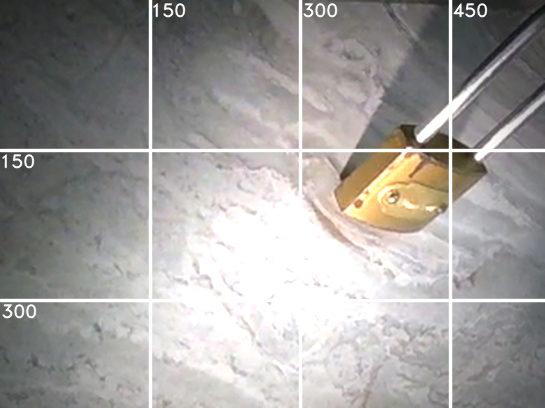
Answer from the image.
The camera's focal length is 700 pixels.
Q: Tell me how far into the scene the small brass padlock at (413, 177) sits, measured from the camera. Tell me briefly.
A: Looks like 6.5 inches.
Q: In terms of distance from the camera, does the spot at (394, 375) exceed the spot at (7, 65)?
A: yes
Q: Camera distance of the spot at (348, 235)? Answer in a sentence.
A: I'd estimate 7.2 inches.
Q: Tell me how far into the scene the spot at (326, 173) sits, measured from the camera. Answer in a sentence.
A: The spot at (326, 173) sits about 7.0 inches away.
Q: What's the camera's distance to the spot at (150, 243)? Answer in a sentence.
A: The camera is 5.9 inches from the spot at (150, 243).
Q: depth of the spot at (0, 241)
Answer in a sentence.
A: That's 5.1 inches.
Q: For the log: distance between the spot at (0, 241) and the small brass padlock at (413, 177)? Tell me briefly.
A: About 3.6 inches, straight-line.
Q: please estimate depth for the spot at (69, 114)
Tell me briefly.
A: 5.3 inches or so.
